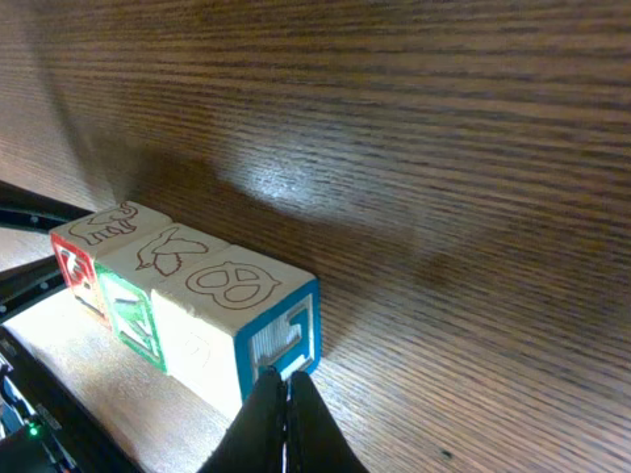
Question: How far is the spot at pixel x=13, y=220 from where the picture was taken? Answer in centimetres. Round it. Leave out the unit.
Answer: 14

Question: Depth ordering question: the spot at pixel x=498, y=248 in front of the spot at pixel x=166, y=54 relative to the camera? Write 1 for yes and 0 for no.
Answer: 1

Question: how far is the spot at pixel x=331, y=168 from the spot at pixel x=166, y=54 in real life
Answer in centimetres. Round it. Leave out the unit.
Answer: 6

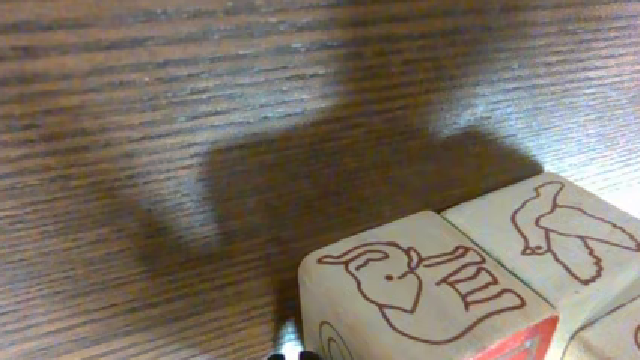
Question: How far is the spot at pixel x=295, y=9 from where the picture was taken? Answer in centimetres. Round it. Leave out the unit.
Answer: 6

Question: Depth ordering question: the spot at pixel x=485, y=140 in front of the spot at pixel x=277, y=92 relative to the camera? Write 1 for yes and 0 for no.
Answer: 0

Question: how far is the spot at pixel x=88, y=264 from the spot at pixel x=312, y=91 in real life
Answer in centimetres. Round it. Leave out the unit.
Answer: 4

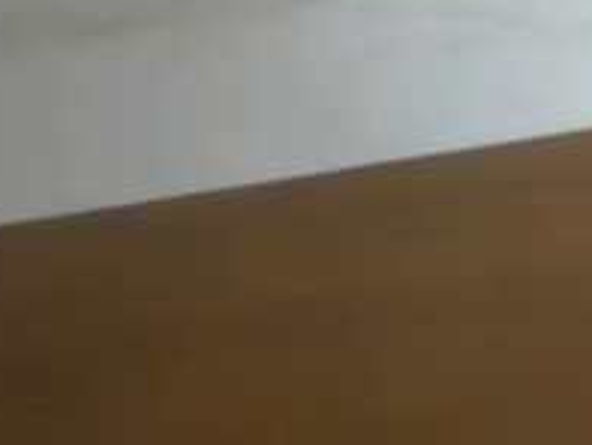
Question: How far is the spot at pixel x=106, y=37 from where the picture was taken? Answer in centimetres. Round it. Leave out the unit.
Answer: 66

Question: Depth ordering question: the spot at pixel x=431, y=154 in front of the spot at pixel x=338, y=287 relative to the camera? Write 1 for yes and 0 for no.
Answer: 0

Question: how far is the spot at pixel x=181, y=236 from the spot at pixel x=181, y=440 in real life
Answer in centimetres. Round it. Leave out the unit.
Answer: 21

